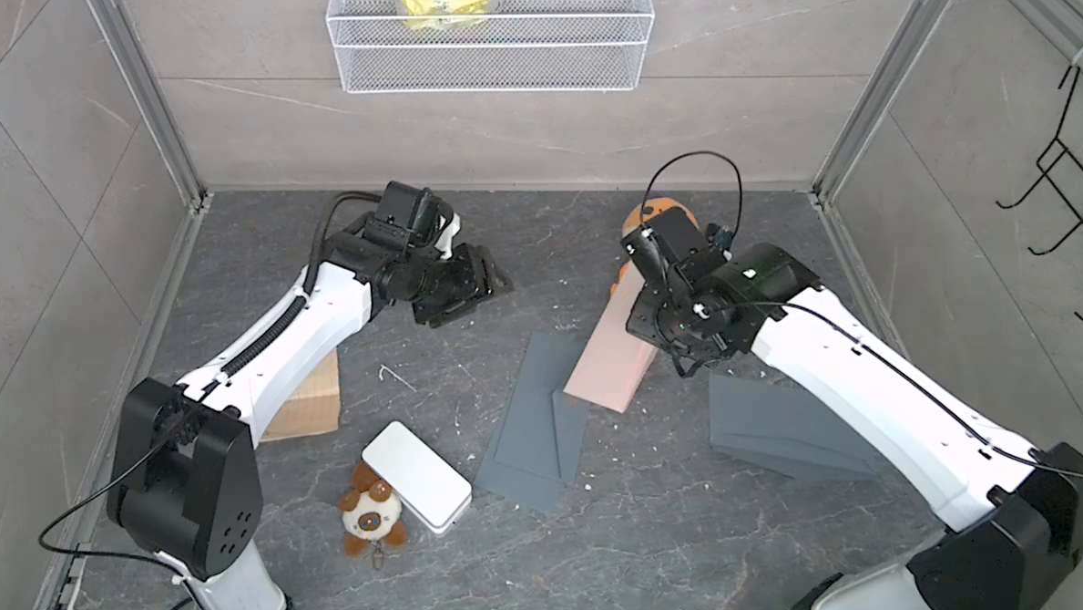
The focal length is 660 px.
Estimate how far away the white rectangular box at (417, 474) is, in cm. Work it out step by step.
Edges: (374, 431), (460, 516)
True size ≈ 15.5 cm
Size in pixels = √((460 - 374)² + (516 - 431)²) = 121 px
Depth = focal length × true size / size in pixels = 660 × 15.5 / 121 = 84.5 cm
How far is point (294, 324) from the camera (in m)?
0.544
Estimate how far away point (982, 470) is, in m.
0.427
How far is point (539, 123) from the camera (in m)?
1.162
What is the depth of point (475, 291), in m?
0.741
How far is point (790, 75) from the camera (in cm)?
109.5
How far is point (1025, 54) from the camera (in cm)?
82.4
